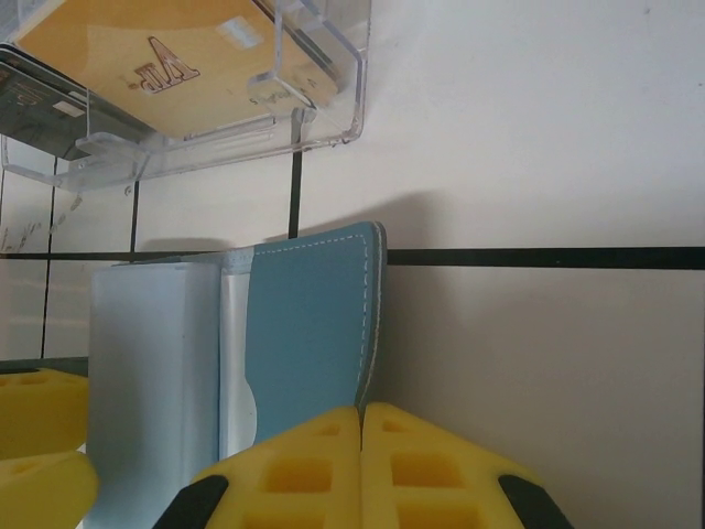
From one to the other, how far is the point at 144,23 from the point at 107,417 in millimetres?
127

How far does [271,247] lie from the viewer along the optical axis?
126 mm

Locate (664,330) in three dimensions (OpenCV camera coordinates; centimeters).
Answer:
(5.5, 1.1, 7.5)

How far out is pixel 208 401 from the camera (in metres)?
0.14

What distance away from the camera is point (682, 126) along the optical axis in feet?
0.25

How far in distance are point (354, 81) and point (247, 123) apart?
0.146ft

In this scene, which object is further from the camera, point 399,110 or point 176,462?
point 176,462

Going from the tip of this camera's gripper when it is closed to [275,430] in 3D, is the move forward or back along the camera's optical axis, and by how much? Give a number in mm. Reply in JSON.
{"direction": "forward", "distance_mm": 26}

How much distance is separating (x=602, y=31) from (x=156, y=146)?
163 mm

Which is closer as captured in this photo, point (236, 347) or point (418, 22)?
point (418, 22)

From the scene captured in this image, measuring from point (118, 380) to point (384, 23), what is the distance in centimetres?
14.2

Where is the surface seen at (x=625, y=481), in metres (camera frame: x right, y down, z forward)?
(0.049, 0.038, 0.078)

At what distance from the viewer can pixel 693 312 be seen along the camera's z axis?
0.07m

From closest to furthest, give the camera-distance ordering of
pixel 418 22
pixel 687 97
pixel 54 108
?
pixel 687 97, pixel 418 22, pixel 54 108

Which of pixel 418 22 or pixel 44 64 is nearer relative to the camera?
pixel 418 22

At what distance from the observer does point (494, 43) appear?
97mm

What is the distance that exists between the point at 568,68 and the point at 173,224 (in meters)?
0.14

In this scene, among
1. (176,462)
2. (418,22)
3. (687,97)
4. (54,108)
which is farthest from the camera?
(54,108)

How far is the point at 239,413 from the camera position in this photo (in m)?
0.13

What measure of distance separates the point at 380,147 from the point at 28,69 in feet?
0.42

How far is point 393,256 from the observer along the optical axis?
0.11 meters

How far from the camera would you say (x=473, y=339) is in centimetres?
9.6

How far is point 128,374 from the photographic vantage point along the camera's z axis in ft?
0.48

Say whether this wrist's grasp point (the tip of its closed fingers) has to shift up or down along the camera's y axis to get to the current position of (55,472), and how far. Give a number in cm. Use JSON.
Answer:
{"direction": "down", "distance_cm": 2.0}

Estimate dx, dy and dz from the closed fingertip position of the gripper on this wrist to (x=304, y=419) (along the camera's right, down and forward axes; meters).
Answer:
(-0.014, 0.004, 0.017)

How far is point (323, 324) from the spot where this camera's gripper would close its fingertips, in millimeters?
26

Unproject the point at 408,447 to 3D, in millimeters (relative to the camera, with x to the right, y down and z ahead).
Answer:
(9, 29, 71)
